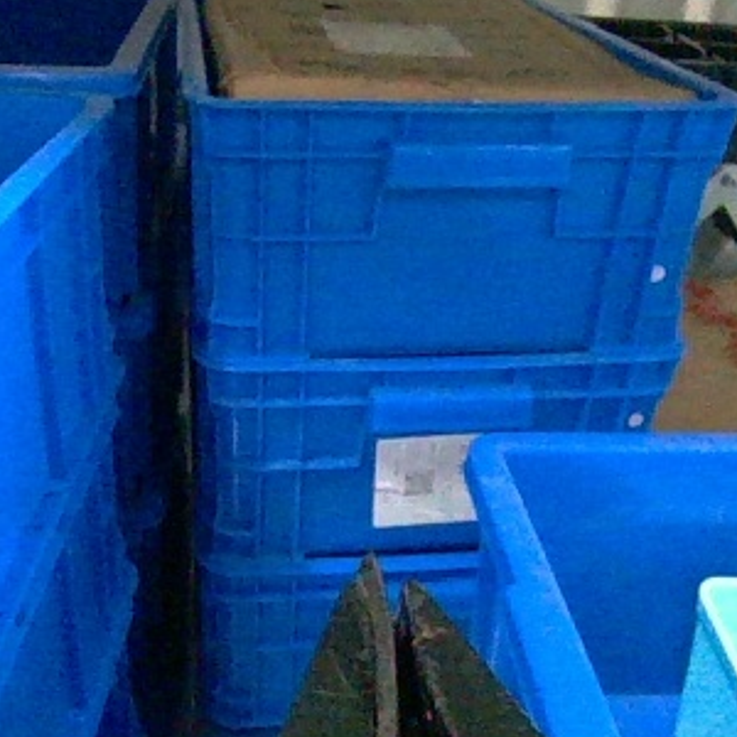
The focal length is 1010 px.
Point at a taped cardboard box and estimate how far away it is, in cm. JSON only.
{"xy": [315, 42], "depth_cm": 67.7}
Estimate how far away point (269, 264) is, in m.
0.580
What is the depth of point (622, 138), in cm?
56.5
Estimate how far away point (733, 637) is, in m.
0.454
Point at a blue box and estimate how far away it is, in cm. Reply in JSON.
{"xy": [359, 227], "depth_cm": 57.4}
